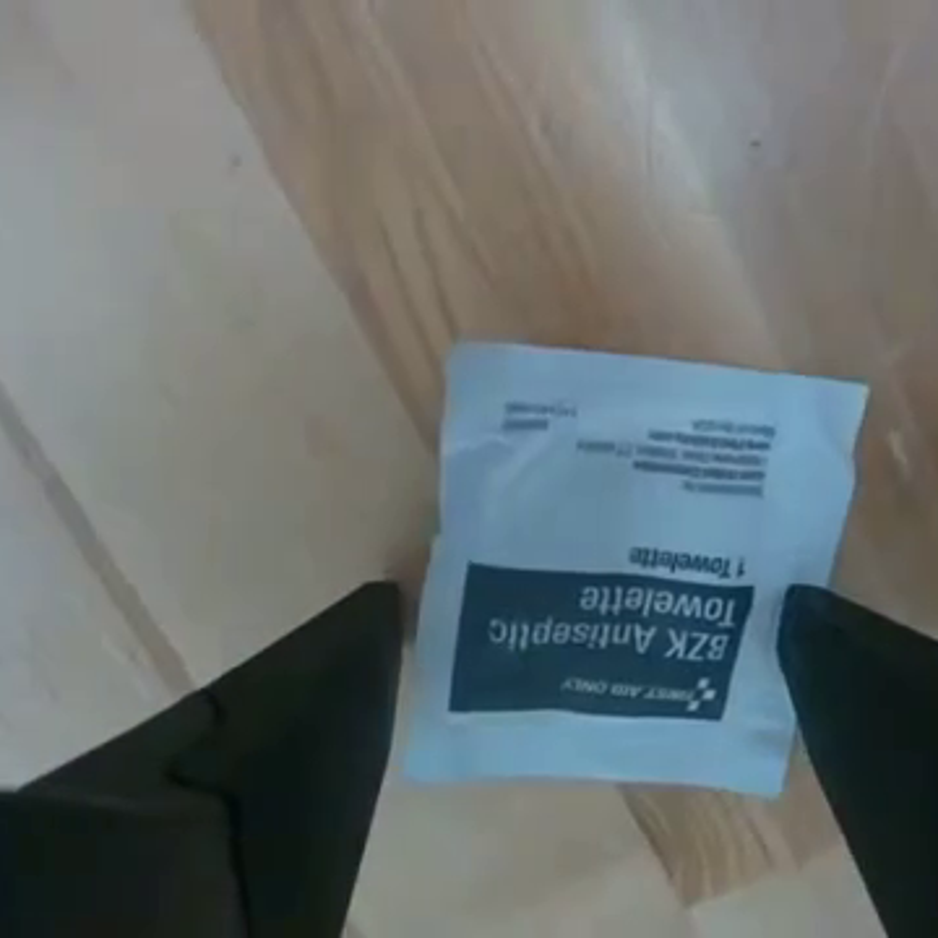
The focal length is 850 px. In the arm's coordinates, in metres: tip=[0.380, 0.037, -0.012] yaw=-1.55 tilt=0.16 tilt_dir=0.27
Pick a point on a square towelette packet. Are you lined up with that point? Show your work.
Square towelette packet: at (637, 566)
Where the gripper would land: (594, 616)
Gap right in the image ≈ 0.005 m
Gap up in the image ≈ 0.008 m
Image right, in the arm's axes = (cos(yaw), sin(yaw)) = (cos(-1.55), sin(-1.55)) = (0.021, -1.000)
Image up, in the arm's axes = (-sin(yaw), cos(yaw)) = (1.000, 0.021)
Move = gap right × image right + gap up × image up = 0.005 × (0.021, -1.000) + 0.008 × (1.000, 0.021) = (0.008, -0.005) m
Target = tip + move = (0.380, 0.037) + (0.008, -0.005) = (0.388, 0.032) m
Length of the move = √(0.008² + (-0.005)²) = 0.009 m
Lined up (within 0.02 m)? 0.009 < 0.02, so yes
